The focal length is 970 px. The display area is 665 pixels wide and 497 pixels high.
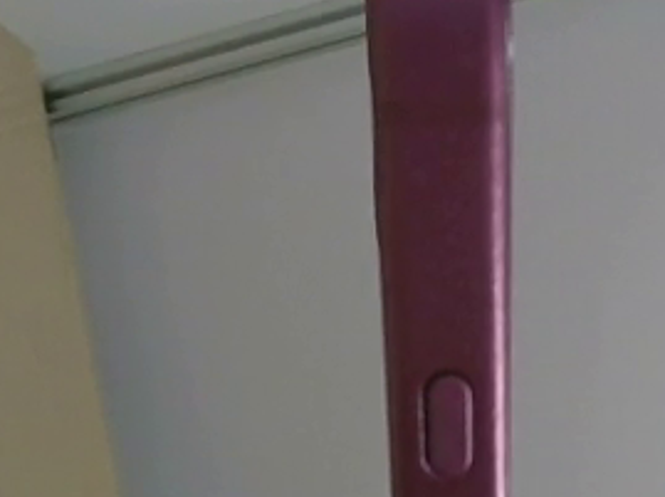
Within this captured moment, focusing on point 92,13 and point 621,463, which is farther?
point 92,13

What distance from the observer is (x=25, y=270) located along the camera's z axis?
0.682 m

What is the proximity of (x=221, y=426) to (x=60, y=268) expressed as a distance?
0.568 ft

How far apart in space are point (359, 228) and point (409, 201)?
73.0cm

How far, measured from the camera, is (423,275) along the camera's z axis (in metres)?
0.062

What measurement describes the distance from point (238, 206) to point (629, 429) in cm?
36.1

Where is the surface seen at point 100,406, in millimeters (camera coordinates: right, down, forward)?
(-171, 119, 733)

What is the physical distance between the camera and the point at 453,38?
59mm

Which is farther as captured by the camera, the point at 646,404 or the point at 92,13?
the point at 92,13

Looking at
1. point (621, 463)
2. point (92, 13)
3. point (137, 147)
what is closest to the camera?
point (621, 463)

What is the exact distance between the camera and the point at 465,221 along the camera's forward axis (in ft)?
0.199

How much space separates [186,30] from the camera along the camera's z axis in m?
0.816

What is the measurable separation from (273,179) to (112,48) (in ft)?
0.533

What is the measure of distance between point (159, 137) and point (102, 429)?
0.254 metres

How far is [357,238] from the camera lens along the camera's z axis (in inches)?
31.10

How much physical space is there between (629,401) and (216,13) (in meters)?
0.441

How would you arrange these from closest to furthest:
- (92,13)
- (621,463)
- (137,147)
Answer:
(621,463)
(92,13)
(137,147)

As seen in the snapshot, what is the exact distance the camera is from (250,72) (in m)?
0.834

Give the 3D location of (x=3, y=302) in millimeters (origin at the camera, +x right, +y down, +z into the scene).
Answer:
(-207, 37, 641)

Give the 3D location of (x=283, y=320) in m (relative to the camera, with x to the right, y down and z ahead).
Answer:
(-0.038, 0.059, 0.790)

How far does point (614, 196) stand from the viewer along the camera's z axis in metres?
0.752

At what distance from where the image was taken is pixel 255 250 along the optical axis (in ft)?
2.642
